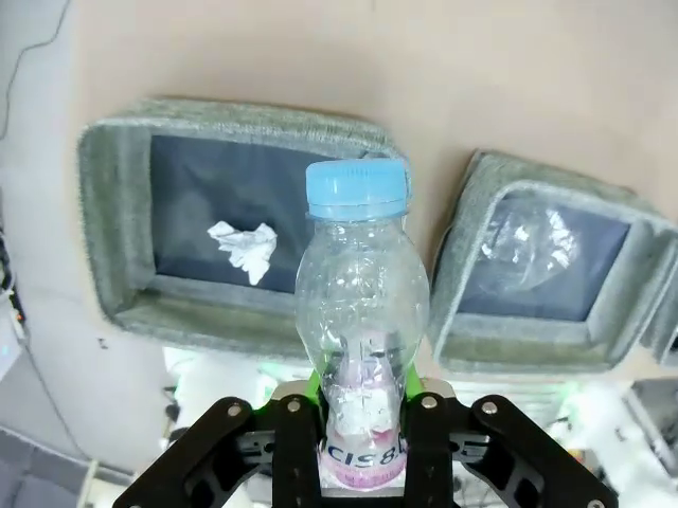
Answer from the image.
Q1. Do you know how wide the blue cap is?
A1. 0.7 inches

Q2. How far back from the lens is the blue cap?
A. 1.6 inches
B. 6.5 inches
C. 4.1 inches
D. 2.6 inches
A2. C

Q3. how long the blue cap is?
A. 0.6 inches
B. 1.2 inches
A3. B

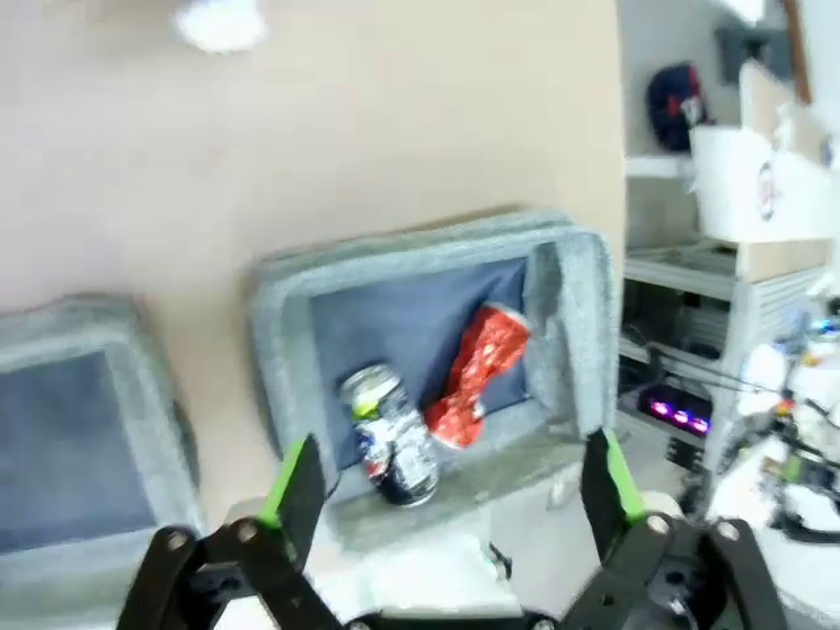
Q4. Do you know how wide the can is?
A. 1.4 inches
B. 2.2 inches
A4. B

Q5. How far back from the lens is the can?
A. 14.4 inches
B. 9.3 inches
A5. A

